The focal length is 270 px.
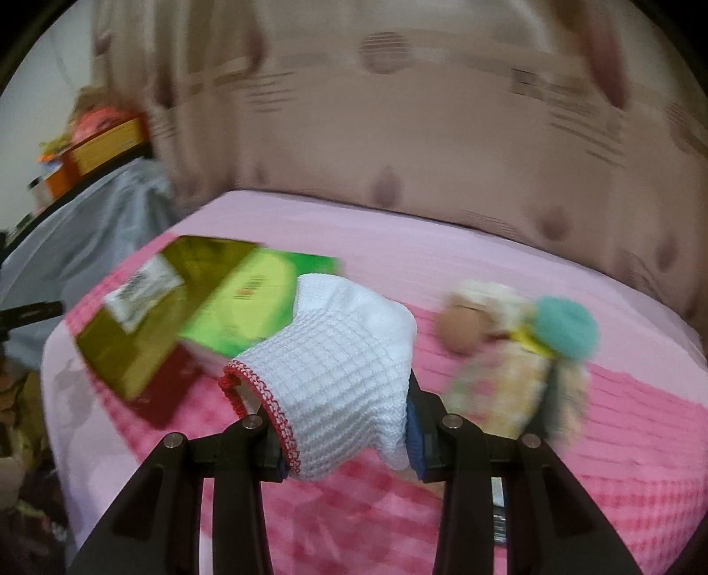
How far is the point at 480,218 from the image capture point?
38.5cm

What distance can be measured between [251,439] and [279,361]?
0.027 metres

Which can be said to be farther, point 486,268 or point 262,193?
point 262,193

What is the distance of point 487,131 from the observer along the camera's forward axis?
0.299 meters

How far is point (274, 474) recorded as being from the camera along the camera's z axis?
0.064m

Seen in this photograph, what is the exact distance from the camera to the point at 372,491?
0.154 m

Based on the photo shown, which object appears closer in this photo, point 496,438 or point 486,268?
point 496,438

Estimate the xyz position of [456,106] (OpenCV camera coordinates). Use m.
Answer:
(0.148, -0.273, 0.298)

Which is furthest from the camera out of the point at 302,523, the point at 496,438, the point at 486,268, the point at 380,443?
the point at 486,268

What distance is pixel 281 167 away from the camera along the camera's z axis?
20.34 inches

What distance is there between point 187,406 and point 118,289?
0.639 ft

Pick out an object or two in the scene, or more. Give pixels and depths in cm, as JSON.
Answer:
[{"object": "white packet", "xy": [142, 288], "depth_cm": 28.5}, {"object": "green tissue pack", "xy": [248, 305], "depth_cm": 20.9}, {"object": "white knit glove", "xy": [336, 367], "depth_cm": 8.9}, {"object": "gold tin tray", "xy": [128, 354], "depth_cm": 24.6}, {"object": "soft doll", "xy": [496, 354], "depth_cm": 18.5}]

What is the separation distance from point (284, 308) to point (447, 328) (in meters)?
0.145

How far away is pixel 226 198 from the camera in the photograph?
57.7 cm

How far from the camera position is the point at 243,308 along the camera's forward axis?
8.16 inches

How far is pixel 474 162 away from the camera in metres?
0.339

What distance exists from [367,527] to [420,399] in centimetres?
12.4

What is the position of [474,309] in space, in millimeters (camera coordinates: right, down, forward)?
(108, 10, 225)
